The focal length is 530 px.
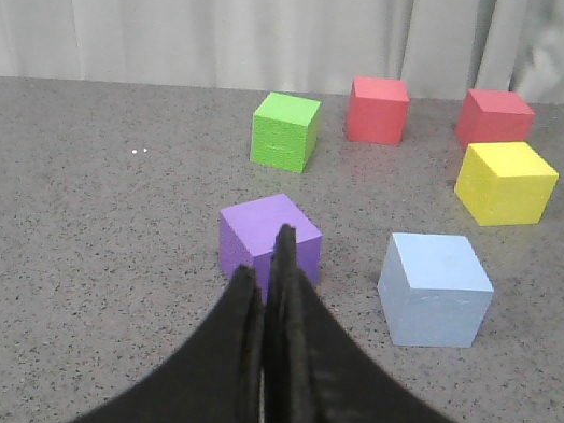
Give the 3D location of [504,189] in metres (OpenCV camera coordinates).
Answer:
(0.208, -0.020, 0.499)

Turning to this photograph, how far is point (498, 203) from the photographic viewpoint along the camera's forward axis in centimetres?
50.8

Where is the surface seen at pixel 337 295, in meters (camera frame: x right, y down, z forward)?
(0.045, 0.068, 0.436)

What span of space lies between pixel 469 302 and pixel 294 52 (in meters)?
0.46

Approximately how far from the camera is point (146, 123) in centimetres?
64.1

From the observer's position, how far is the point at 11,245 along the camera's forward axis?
454mm

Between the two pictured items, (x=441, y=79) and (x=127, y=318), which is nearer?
(x=127, y=318)

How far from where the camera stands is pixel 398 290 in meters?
0.39

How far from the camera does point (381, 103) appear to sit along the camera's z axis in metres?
0.61

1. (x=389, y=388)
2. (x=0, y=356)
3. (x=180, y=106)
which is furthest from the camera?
(x=180, y=106)

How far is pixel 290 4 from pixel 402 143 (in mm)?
232

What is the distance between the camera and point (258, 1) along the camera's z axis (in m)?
0.67

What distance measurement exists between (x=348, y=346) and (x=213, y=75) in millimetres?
690

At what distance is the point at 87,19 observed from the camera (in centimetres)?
67.6

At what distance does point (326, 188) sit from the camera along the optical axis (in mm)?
555

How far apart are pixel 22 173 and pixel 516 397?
485mm

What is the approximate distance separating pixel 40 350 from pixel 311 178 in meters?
0.31

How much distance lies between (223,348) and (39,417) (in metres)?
0.31

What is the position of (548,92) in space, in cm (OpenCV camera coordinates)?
(38.3, -17.2, 76.3)

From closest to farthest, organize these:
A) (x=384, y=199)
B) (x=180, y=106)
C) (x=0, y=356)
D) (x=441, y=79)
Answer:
1. (x=0, y=356)
2. (x=384, y=199)
3. (x=180, y=106)
4. (x=441, y=79)

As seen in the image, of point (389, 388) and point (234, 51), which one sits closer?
point (389, 388)

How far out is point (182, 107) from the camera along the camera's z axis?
0.68m

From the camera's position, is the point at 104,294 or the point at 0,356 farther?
the point at 104,294
